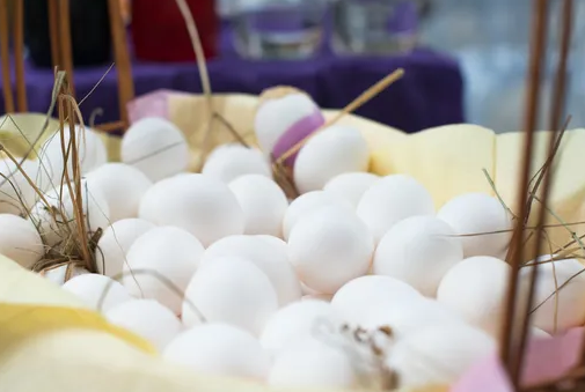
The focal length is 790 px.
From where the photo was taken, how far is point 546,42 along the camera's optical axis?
274mm

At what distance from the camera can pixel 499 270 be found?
0.40m

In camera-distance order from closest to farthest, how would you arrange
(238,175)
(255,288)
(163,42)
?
1. (255,288)
2. (238,175)
3. (163,42)

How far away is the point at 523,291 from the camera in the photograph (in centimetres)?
40

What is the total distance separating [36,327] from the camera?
0.33 m

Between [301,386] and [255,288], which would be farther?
[255,288]

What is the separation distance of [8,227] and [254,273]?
16cm

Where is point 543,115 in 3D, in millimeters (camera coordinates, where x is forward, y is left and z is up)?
(1096, -346, 112)

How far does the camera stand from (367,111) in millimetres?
1066

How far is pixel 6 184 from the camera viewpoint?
510 millimetres

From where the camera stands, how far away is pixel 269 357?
35cm

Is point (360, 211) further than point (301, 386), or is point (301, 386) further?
point (360, 211)

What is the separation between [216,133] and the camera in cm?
65

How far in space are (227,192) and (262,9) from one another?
66cm

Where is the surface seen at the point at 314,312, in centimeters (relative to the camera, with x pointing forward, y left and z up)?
(37, -1, -6)

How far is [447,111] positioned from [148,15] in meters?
0.43

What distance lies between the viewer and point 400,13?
3.71ft

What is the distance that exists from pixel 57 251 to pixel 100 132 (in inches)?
7.7

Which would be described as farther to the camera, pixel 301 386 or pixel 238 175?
pixel 238 175

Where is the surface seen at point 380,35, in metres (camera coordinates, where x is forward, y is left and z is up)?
(1.13, -0.12, 0.23)

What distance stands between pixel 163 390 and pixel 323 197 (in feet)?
0.75

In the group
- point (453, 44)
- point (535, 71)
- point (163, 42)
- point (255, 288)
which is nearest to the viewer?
point (535, 71)

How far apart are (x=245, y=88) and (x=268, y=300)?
660mm
